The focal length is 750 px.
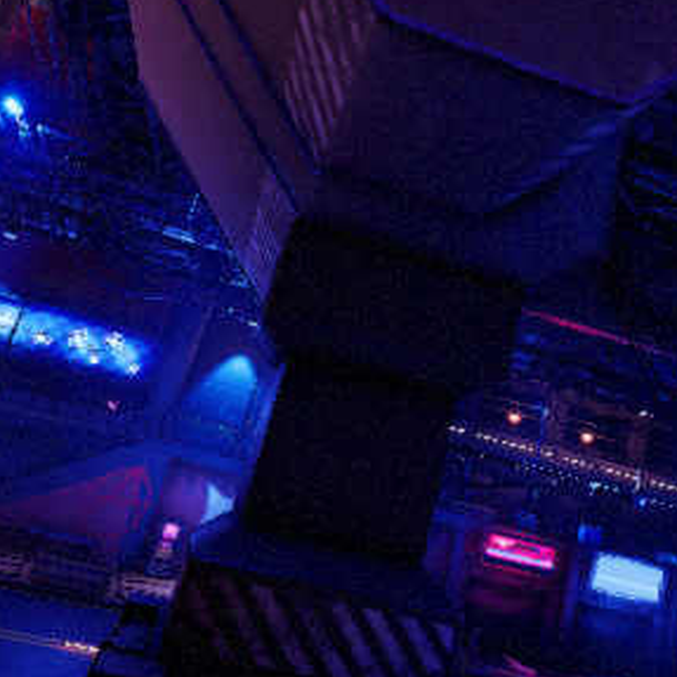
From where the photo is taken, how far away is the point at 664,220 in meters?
13.2

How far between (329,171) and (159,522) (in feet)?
84.2

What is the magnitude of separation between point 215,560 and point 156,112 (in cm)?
917

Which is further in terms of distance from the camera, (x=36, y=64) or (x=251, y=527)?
(x=36, y=64)

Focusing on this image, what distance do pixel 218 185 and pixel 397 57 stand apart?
788 centimetres

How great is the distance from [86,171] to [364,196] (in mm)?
20192

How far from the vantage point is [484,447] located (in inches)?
1531

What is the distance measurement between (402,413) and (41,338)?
125ft

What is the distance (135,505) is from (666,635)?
2323 cm

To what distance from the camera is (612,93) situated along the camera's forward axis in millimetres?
4599

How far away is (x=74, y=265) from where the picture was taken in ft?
147

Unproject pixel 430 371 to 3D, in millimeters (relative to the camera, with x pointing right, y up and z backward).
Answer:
(1130, -349, -9046)

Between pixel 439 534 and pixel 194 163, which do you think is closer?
pixel 194 163

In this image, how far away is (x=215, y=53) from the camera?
8.52 metres

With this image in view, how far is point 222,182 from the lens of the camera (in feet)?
39.2

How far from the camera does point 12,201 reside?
26.8 metres

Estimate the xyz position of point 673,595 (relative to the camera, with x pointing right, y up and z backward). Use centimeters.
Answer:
(1504, -1126, -3400)

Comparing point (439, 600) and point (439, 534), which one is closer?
point (439, 600)

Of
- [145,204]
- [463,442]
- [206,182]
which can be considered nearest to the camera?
[206,182]

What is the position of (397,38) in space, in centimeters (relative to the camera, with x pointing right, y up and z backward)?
(39, 196, -468)

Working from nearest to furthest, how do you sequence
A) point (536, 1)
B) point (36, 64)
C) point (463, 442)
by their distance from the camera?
point (536, 1)
point (463, 442)
point (36, 64)

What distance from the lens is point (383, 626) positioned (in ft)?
27.6

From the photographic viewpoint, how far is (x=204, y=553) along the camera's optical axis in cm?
826
